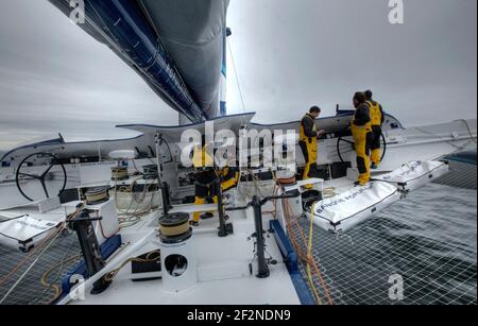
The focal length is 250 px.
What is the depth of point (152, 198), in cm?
526.5
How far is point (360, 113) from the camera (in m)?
4.72
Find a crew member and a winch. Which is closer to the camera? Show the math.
Crew member: at (361, 136), depth ≈ 488.8 cm
Winch: at (177, 253), depth ≈ 258.1 cm
Depths: 258.1 < 488.8
Answer: winch
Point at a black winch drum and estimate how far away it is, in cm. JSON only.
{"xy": [174, 227], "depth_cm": 256.7}
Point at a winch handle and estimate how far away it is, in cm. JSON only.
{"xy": [280, 196], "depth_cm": 257.4}
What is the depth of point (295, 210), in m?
4.00
